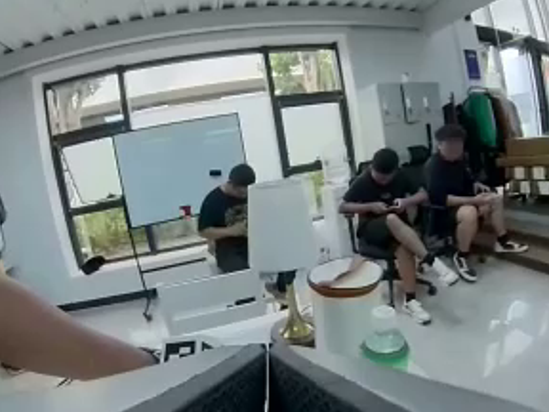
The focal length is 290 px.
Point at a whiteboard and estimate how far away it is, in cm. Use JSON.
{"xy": [168, 163], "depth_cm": 258.8}
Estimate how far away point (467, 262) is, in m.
2.388
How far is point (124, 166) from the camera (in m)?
2.492
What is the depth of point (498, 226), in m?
2.190
